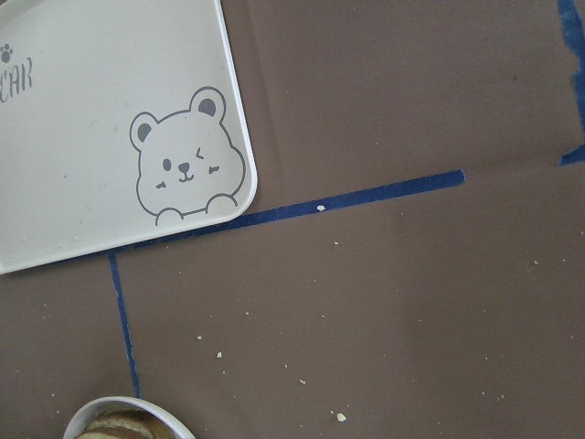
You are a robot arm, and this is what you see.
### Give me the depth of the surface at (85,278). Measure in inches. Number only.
16.9

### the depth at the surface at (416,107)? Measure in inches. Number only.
11.1

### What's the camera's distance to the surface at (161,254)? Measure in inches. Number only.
15.1

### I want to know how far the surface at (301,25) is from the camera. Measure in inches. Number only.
12.2

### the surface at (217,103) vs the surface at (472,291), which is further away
surface at (217,103)

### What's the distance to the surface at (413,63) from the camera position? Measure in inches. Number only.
11.0

